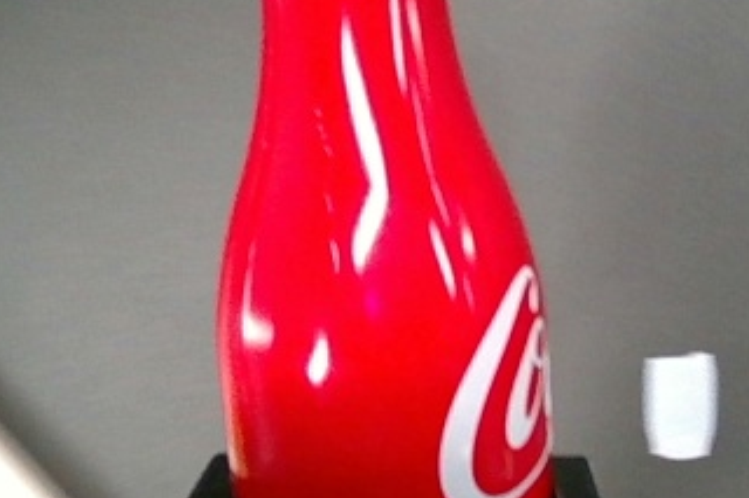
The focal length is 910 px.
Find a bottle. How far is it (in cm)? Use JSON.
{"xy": [380, 307], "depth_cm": 11.1}
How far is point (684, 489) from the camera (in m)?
0.252
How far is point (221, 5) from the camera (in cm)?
26.3
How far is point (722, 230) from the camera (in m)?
0.248
